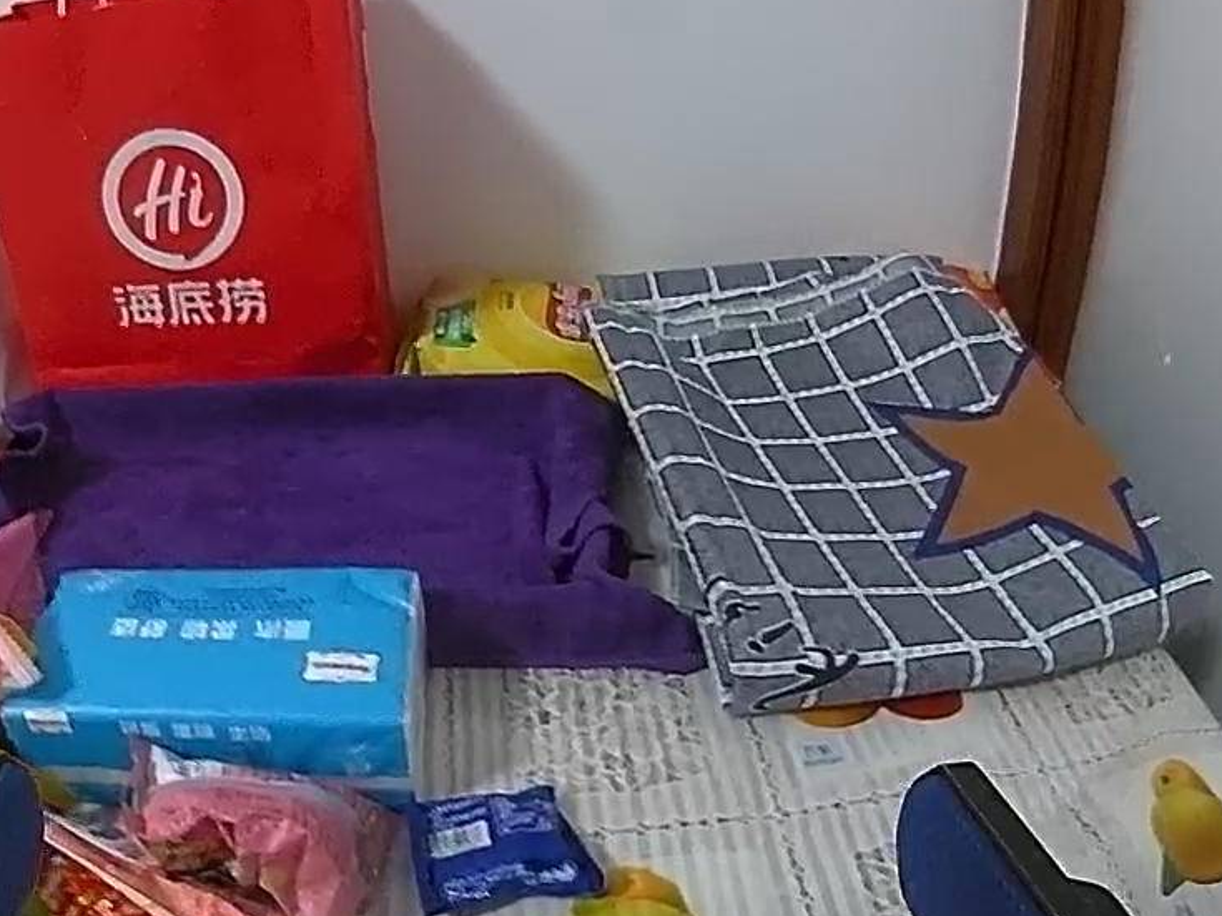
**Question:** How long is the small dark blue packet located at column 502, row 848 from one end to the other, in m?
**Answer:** 0.059

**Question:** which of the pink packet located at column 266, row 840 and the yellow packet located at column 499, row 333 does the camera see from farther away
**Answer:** yellow packet

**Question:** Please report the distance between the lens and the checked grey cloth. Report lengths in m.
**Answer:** 0.523

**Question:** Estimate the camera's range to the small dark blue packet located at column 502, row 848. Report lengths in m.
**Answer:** 0.338

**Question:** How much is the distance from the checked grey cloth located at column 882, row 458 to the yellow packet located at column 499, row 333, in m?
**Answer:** 0.242

